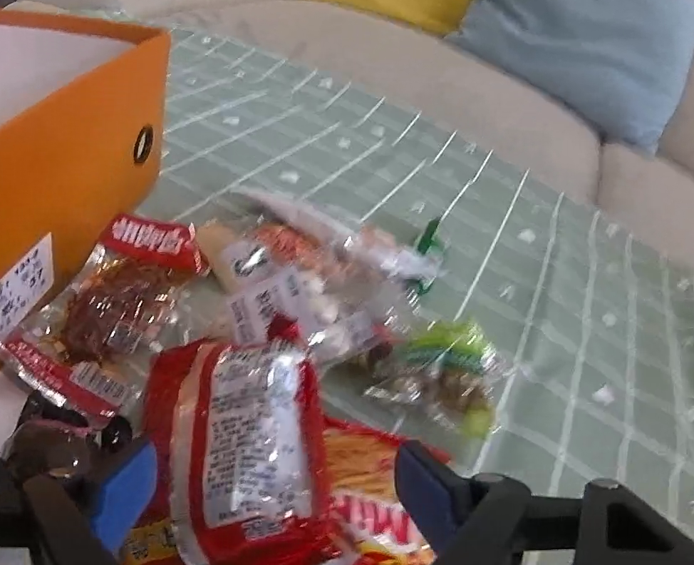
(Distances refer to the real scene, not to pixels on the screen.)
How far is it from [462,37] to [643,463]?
2.773 feet

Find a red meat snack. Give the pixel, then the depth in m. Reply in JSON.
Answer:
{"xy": [121, 306], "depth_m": 0.250}

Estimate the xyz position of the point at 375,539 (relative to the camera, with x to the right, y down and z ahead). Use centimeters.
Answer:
(1.1, 8.3, 15.9)

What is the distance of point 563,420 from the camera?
295 mm

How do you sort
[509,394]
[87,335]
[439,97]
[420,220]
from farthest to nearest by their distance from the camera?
1. [439,97]
2. [420,220]
3. [509,394]
4. [87,335]

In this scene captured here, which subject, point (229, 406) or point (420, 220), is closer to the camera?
point (229, 406)

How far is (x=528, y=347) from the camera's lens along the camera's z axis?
1.102 ft

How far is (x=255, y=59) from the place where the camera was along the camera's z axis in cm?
62.7

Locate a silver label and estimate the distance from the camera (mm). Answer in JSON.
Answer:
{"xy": [245, 449], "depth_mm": 167}

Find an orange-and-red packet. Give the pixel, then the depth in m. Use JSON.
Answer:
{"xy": [377, 484], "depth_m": 0.177}

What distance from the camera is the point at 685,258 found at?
0.550 m

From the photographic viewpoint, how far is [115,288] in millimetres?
257

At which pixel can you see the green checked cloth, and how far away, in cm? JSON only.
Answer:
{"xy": [570, 271], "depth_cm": 43.3}

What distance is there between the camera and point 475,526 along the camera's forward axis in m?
0.076

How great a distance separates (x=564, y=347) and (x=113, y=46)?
361 mm

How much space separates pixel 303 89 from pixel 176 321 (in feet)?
1.310

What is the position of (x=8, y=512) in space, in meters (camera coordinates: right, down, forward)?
(-0.054, 0.037, 0.068)

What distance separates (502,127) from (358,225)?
1.372 feet

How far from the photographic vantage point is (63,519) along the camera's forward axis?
0.067 m

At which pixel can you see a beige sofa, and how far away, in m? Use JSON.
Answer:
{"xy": [427, 78], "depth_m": 0.711}

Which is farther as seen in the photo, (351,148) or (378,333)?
(351,148)

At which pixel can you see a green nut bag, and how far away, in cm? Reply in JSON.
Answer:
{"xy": [442, 370], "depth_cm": 24.4}

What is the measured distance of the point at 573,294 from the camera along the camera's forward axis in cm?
40.5
